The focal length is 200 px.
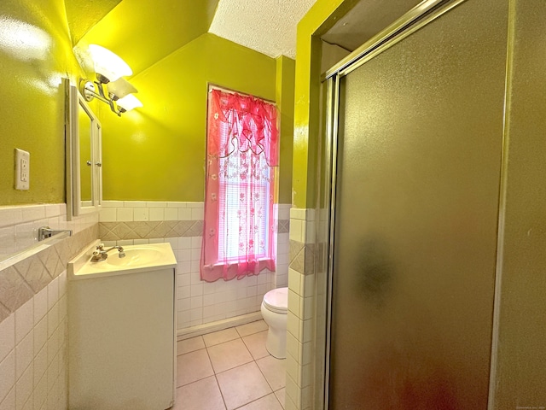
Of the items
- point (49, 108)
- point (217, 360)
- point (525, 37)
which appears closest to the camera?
point (525, 37)

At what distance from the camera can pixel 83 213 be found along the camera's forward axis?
107 cm

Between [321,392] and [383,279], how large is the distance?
740 millimetres

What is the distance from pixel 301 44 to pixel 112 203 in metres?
1.73

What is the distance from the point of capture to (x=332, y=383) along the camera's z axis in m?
1.02

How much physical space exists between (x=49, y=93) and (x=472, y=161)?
1.50 m

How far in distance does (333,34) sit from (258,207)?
4.67ft

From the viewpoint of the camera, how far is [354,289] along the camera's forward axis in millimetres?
926

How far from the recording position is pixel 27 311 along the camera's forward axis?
2.08ft

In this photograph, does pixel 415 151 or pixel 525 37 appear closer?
pixel 525 37

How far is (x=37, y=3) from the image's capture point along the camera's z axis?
2.31 feet

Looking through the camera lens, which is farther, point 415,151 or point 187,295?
point 187,295

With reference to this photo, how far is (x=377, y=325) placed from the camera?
0.82m

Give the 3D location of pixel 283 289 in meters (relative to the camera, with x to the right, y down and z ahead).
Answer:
(0.10, 0.76, 1.82)

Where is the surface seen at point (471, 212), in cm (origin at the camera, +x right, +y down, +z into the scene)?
(56, 2, 57)

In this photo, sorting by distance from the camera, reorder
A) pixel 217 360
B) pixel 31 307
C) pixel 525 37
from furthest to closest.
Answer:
pixel 217 360 → pixel 31 307 → pixel 525 37

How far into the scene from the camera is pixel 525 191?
47cm

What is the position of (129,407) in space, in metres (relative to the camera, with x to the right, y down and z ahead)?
(-0.78, 1.09, 1.09)

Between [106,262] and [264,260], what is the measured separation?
129 cm

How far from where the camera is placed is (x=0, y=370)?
521 millimetres

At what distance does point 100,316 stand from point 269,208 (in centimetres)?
148

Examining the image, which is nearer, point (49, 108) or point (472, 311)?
point (472, 311)

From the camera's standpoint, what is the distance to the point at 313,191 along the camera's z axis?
1080 mm
